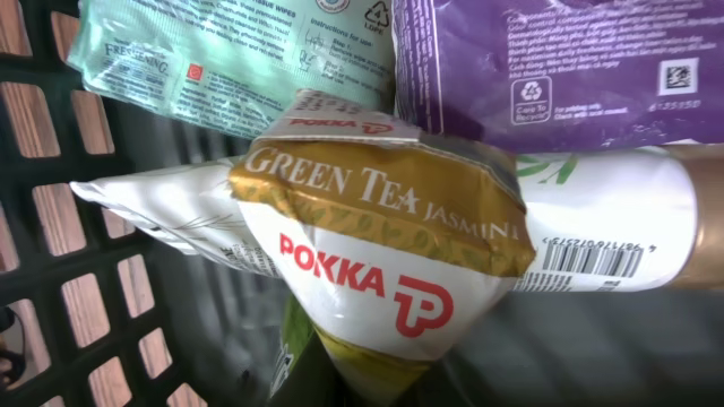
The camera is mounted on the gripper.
The 3D distance between point (178, 224) and point (97, 389) comes to 3.3 inches.
The range offset of point (132, 154) beyond point (348, 375) is 3.8 inches.
The Euclidean distance from point (132, 154) to point (662, 273) measures 8.1 inches.
The Euclidean distance from point (406, 94) to point (386, 358) measures 2.8 inches.
